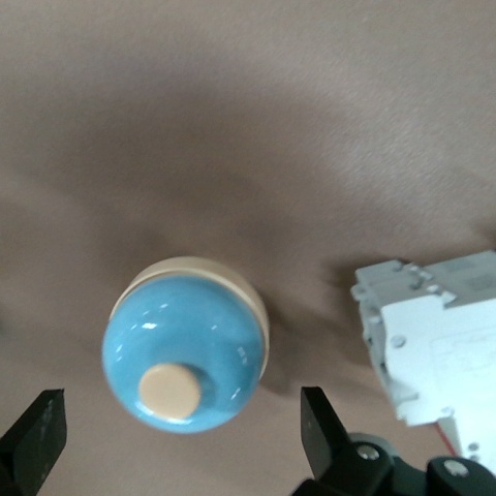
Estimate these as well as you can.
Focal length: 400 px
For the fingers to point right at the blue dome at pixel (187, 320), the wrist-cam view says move up.
